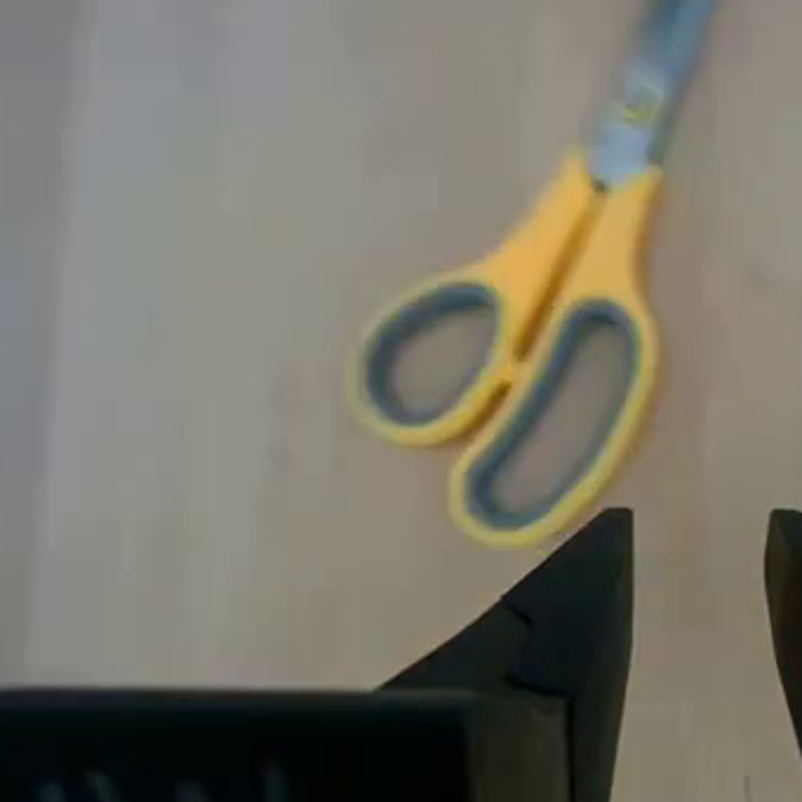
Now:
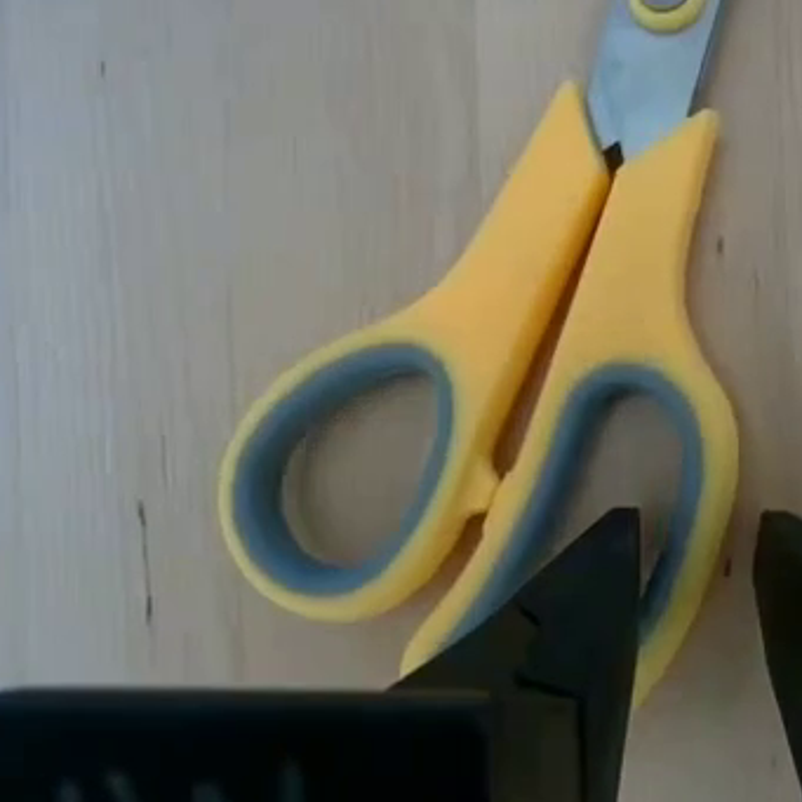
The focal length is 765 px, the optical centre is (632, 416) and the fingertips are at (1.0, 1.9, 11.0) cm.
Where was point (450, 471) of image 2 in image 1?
[492, 357]
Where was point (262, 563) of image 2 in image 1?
[369, 406]
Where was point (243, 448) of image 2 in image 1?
[370, 336]
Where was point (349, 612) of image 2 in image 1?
[421, 438]
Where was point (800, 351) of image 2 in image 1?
[699, 305]
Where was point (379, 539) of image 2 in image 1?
[445, 395]
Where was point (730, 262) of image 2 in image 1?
[662, 256]
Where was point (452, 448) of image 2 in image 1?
[495, 342]
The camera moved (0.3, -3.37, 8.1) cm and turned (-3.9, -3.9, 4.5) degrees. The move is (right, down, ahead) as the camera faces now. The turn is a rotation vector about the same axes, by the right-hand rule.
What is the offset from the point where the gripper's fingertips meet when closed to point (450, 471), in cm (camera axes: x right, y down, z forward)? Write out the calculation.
Same point in image 1: (492, 357)
Lens distortion: small
With the camera's turn undone = (492, 357) rotated by (3.9, 3.9, -4.5) degrees = (538, 314)
Shift in y = 314 - 471 = -157 px
Pixels from centre = 314 - 416 = -102 px
Depth = (focal length × move down - pixels from centre × move ahead) / shift = (765 × (-3.37) - (-102) × 8.1) / (-157) = (-2578.05 - (-826.2)) / (-157) = -1751.85 / (-157) = 11.2 cm
Right of the camera = (x - centre x) × depth / focal length = (450 - 632) × 11.2 / 765 = -2.7 cm
Down from the camera = (y - centre y) × depth / focal length = (471 - 416) × 11.2 / 765 = 0.8 cm
Offset = (right, down, depth) - fingertips = (-2.7, 0.8, 11.2) - (1.0, 1.9, 11.0) = (-3.7, -1.1, 0.2) cm
Between the fingers? maybe
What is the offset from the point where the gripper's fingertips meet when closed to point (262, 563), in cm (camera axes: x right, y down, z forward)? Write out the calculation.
Same point in image 1: (369, 406)
Lens distortion: small
With the camera's turn undone = (369, 406) rotated by (3.9, 3.9, -4.5) degrees = (423, 373)
Shift in y = 373 - 563 = -190 px
Pixels from centre = 373 - 416 = -43 px
Depth = (focal length × move down - pixels from centre × move ahead) / shift = (765 × (-3.37) - (-43) × 8.1) / (-190) = (-2578.05 - (-348.3)) / (-190) = -2229.75 / (-190) = 11.7 cm
Right of the camera = (x - centre x) × depth / focal length = (262 - 632) × 11.7 / 765 = -5.7 cm
Down from the camera = (y - centre y) × depth / focal length = (563 - 416) × 11.7 / 765 = 2.2 cm
Offset = (right, down, depth) - fingertips = (-5.7, 2.2, 11.7) - (1.0, 1.9, 11.0) = (-6.7, 0.3, 0.7) cm
Between the fingers? no
